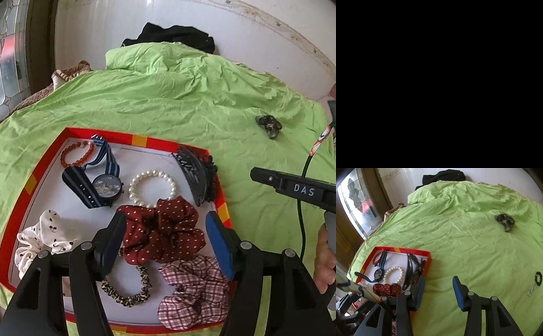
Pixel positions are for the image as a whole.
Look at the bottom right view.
### what is distance of the spot at (394, 216) to the camera
In centimetres, please. Number only.
46.5

### Could you estimate how far the spot at (386, 233) is from the camera (centimetres)? Number only.
38.9

### In this image, is the spot at (434, 264) over 40 centimetres away from the camera?
No.

